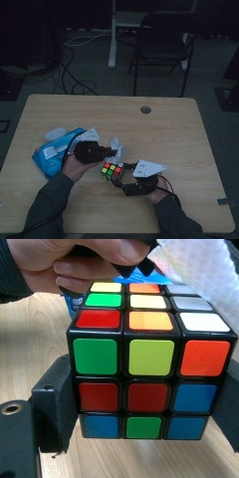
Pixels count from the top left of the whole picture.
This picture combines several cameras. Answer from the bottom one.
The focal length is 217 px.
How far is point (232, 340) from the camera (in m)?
0.073
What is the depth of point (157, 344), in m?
0.074
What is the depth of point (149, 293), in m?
0.100
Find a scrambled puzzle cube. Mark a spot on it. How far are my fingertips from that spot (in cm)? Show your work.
Where the fingertips would meet: at (138, 375), depth ≈ 11.2 cm
Scrambled puzzle cube: at (149, 370), depth ≈ 8.0 cm
Forward = object depth - fingertip depth = 8.0 - 11.2 = -3.2 cm
Right of the fingertips ≈ 0.2 cm
Down from the fingertips ≈ -0.4 cm
Straight-line distance = √(forward² + right² + down²) = √((-3.2)² + 0.2² + (-0.4)²) = 3.2 cm
